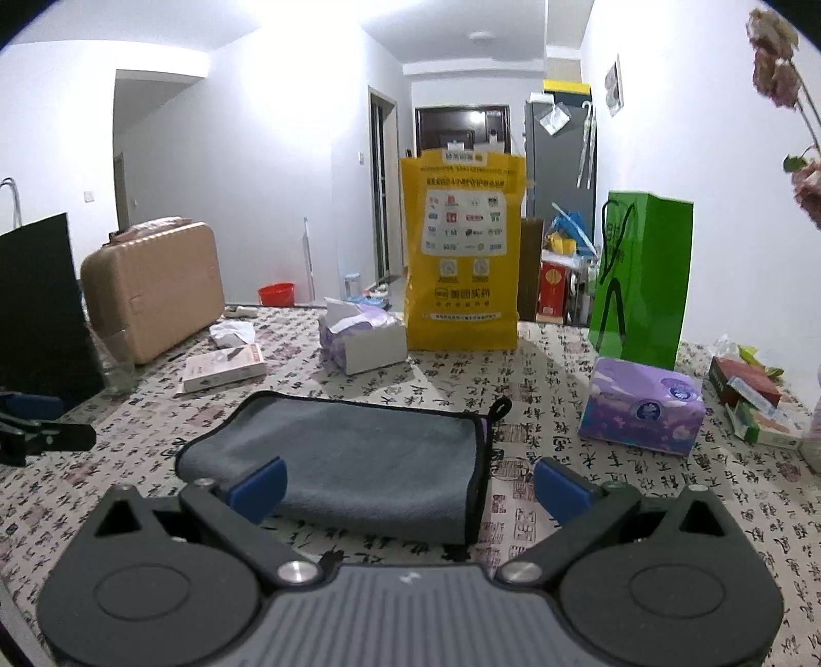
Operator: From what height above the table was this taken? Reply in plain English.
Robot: The camera is at 9.7 inches.
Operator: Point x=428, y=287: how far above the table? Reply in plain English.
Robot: Its height is 4.4 inches.
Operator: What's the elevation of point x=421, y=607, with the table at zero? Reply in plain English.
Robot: Its height is 7.6 inches.
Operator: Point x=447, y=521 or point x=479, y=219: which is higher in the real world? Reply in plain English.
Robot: It's point x=479, y=219.
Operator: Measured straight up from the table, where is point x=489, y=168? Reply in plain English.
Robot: It's 11.2 inches up.
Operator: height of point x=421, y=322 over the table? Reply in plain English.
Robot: Its height is 2.1 inches.
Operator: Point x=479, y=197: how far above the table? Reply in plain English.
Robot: It's 9.6 inches up.
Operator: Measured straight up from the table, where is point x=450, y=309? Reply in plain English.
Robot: It's 3.0 inches up.
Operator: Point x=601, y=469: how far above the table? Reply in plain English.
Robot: It's 0.0 inches up.
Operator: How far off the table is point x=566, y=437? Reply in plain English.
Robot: Its height is 0.0 inches.
